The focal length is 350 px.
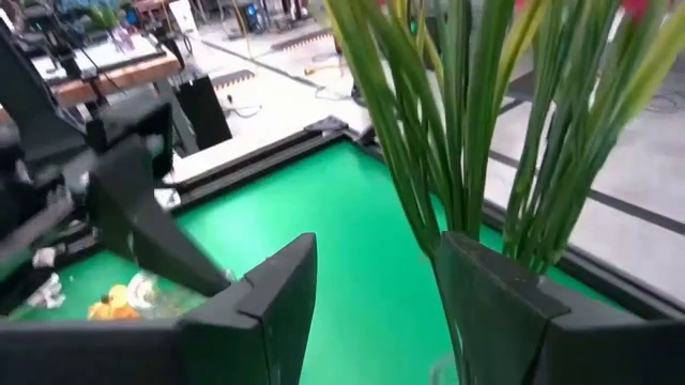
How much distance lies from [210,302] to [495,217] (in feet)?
1.210

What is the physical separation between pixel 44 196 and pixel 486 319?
0.553 ft

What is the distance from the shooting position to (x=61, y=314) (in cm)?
38.2

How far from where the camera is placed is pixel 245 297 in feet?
0.213

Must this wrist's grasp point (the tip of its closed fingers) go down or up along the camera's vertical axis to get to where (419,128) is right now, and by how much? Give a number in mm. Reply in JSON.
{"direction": "up", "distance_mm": 40}

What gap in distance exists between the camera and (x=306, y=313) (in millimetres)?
88

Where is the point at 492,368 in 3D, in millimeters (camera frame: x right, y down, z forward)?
(33, 39, 75)

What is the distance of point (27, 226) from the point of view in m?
0.133

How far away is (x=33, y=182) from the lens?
0.136 meters

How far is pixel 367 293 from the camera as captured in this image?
343 millimetres

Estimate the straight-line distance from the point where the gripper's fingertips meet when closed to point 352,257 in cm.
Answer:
28.2

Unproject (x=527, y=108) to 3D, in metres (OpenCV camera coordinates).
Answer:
(1.333, -0.588, 2.467)

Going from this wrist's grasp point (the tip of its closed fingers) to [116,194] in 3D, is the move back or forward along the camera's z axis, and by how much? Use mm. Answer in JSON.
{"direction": "forward", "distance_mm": 40}

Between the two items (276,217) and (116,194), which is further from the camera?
(276,217)

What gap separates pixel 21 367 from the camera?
1.36 inches

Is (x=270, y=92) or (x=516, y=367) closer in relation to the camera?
(x=516, y=367)

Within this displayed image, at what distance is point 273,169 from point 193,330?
0.541 metres

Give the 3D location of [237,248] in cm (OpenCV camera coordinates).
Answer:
(-12.9, 7.2, 42.7)

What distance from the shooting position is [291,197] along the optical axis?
0.503m

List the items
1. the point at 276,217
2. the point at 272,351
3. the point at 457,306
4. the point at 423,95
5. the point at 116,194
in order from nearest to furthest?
the point at 272,351 < the point at 457,306 < the point at 423,95 < the point at 116,194 < the point at 276,217

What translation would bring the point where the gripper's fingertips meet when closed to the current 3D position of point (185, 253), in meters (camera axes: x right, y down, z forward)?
(-0.081, 0.010, 0.046)

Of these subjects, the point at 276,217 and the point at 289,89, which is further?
the point at 289,89

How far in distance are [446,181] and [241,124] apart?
302.9 cm

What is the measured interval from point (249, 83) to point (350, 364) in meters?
3.963

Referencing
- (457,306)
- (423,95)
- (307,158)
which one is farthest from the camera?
(307,158)

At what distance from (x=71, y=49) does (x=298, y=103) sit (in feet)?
6.063

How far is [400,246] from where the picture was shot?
387mm
